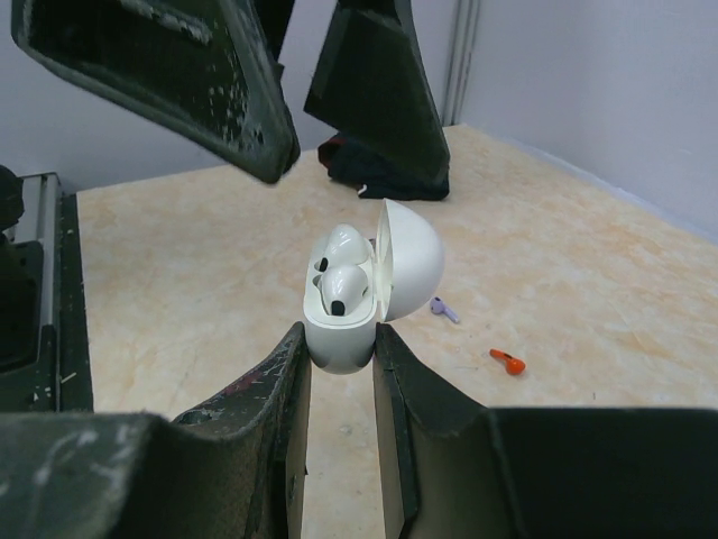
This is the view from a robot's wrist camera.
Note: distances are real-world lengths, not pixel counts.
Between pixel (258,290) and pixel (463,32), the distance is 68.0 cm.
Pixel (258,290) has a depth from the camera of 45.4 cm.
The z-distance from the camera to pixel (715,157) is 54.2 cm.
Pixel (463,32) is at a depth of 83.1 cm.
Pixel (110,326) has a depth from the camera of 40.6 cm.
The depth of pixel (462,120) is 92.8 cm.
